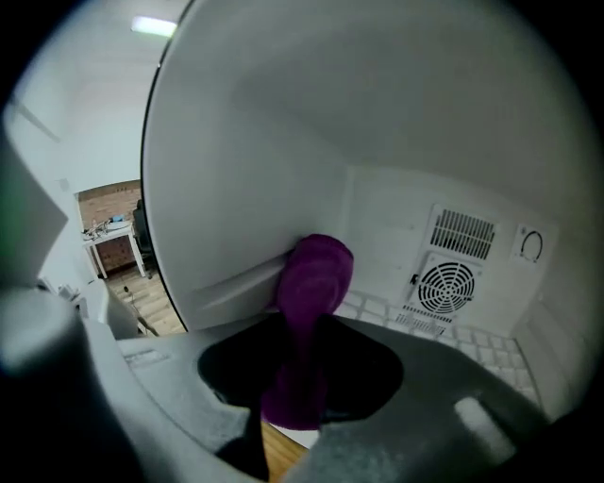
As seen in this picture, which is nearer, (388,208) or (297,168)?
(297,168)

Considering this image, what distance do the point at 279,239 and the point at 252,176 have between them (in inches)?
2.09

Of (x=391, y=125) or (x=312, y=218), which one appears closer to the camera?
(x=391, y=125)

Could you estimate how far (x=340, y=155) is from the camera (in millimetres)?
152

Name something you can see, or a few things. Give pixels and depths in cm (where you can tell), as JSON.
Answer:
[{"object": "round fan grille", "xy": [448, 289]}, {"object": "purple cloth", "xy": [310, 283], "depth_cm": 10.6}]

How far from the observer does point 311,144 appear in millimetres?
111

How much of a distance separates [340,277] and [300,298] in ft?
0.122

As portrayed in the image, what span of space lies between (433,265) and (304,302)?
0.178 metres

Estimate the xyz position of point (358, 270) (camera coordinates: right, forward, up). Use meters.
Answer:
(0.088, 0.216, -0.048)

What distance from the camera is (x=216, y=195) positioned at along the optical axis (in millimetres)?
64

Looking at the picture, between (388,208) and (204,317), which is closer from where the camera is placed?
(204,317)

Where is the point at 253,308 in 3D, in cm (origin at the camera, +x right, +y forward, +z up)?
(-3.9, 10.4, -5.4)

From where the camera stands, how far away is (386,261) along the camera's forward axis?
190mm

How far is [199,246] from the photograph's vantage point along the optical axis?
6.3 centimetres

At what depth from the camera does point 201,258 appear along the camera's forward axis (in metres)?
0.065

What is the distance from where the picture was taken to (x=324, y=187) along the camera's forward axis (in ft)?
0.492

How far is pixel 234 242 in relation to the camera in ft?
0.265

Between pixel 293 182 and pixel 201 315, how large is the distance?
0.113 meters
